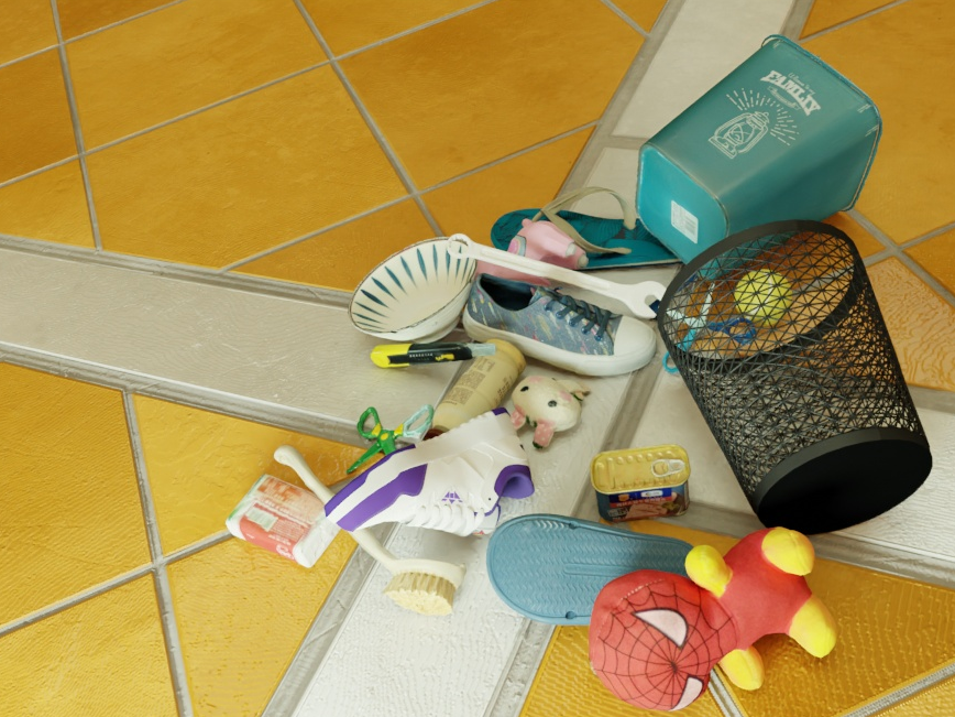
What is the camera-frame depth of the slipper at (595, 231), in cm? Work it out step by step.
Edge pixels: (490, 239), (660, 240)
Actual size across the view: about 22.1 cm
Apparent size = sqrt((660 - 490)^2 + (240 - 239)^2) = 170 px
Focal length: about 1010 px
Depth = focal length * actual size / apparent size = 1010 * 22.1 / 170 = 131.3 cm
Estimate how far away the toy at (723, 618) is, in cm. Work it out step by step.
Edge pixels: (591, 667), (821, 602)
Actual size across the view: about 21.1 cm
Apparent size = sqrt((821 - 591)^2 + (667 - 602)^2) = 239 px
Depth = focal length * actual size / apparent size = 1010 * 21.1 / 239 = 89.2 cm
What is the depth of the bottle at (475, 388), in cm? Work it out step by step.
Edge pixels: (500, 339), (430, 438)
Actual size across the view: about 13.9 cm
Apparent size = sqrt((500 - 430)^2 + (438 - 339)^2) = 121 px
Depth = focal length * actual size / apparent size = 1010 * 13.9 / 121 = 116.0 cm
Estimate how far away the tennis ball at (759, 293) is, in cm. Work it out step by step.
Edge pixels: (733, 296), (792, 296)
Actual size across the view: about 6.9 cm
Apparent size = 792 - 733 = 59 px
Depth = focal length * actual size / apparent size = 1010 * 6.9 / 59 = 118.1 cm
